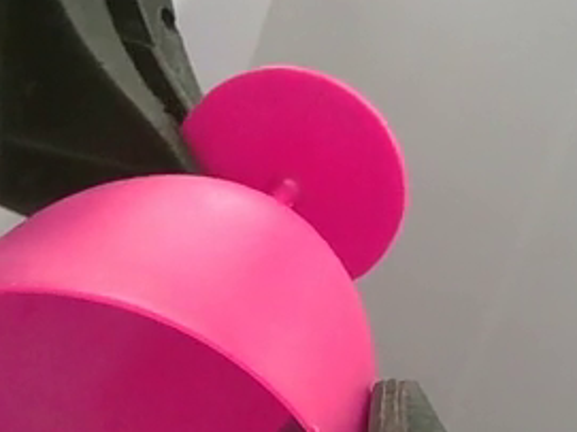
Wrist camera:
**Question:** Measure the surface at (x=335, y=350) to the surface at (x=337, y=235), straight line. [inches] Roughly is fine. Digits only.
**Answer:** 5

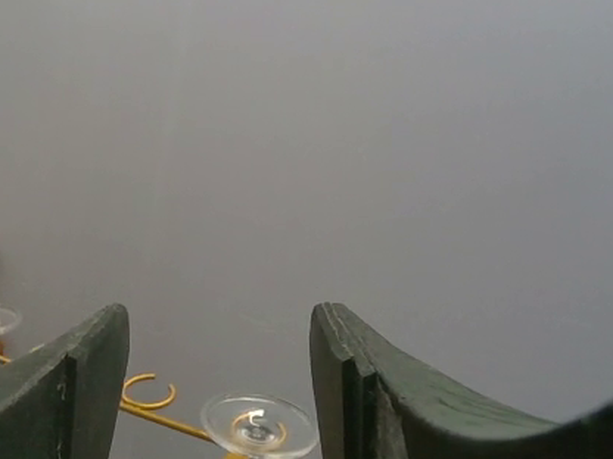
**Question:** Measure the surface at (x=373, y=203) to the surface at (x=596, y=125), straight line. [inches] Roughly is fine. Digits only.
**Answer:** 10

